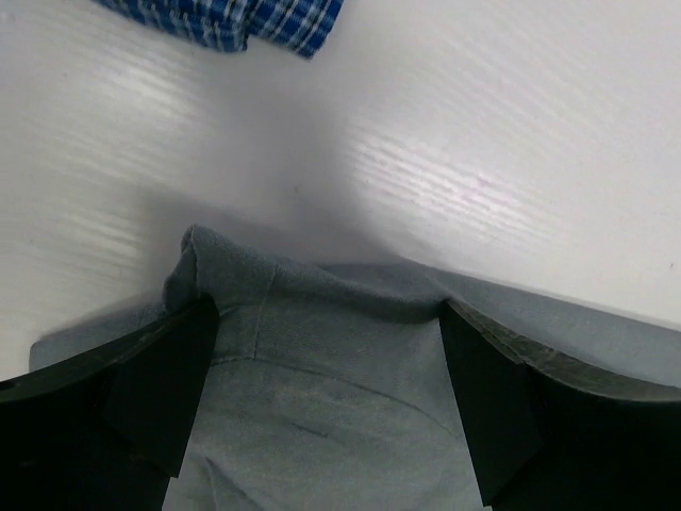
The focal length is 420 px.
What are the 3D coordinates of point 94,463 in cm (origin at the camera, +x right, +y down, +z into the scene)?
(-4.7, 3.8, 7.8)

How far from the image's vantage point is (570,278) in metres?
0.181

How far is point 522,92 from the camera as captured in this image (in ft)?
0.479

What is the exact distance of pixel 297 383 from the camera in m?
0.157

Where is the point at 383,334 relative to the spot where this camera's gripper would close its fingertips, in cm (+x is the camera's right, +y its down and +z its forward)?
(2.1, 1.1, 0.8)

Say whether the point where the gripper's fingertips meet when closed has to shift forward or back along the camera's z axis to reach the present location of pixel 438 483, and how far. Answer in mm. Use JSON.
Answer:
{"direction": "forward", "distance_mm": 42}

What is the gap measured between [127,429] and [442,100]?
132 mm

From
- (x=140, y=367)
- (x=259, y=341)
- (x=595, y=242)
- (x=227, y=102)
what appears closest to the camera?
(x=140, y=367)

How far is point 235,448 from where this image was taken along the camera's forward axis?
0.524 feet

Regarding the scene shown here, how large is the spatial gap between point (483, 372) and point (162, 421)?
8.4cm

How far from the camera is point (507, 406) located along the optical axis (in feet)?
0.302

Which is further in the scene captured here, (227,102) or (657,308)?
(657,308)

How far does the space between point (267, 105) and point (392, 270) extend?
0.238 ft

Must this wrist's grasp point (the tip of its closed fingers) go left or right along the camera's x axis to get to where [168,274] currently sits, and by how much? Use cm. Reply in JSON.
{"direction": "left", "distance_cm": 5.4}

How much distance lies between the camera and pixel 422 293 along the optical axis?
155mm

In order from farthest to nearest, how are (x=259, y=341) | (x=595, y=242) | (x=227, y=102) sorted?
(x=595, y=242)
(x=259, y=341)
(x=227, y=102)

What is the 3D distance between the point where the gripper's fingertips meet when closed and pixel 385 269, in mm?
27

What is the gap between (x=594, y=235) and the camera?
176 mm

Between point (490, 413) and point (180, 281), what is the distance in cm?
10.4

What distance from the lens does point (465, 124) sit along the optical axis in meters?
0.146

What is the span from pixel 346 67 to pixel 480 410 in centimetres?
10.9

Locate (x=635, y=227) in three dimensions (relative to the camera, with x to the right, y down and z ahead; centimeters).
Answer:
(12.7, -1.5, 17.9)

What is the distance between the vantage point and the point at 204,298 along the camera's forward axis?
143 millimetres

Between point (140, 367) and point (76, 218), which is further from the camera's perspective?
point (76, 218)

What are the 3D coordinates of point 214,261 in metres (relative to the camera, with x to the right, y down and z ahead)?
(-0.043, 0.000, 0.139)

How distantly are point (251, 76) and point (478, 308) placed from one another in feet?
0.394
